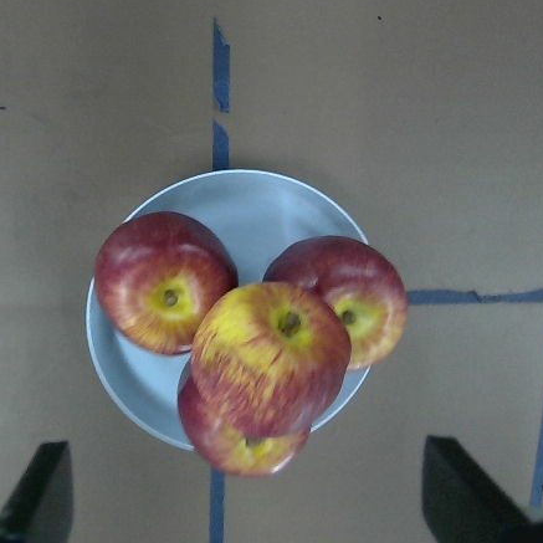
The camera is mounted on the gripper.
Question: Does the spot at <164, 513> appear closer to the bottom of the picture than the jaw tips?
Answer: yes

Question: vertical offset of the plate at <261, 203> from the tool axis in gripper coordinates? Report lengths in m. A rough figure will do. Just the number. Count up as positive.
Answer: 0.06

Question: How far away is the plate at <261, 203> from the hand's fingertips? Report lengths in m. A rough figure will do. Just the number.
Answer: 0.21

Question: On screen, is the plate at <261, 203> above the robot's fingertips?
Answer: yes

